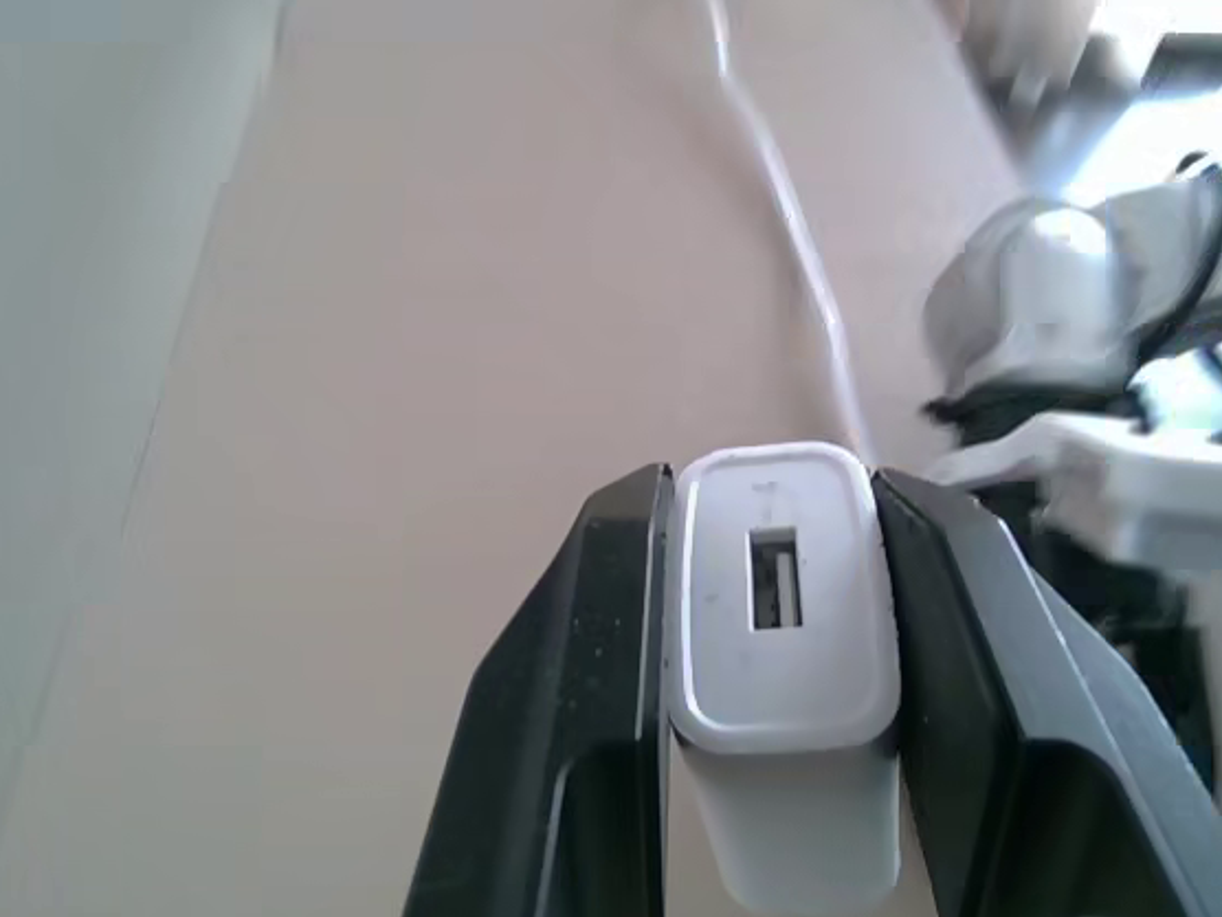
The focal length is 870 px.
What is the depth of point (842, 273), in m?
0.405
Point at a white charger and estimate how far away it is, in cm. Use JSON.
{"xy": [783, 643], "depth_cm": 7.7}
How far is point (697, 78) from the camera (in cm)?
49.7
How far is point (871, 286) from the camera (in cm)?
39.9
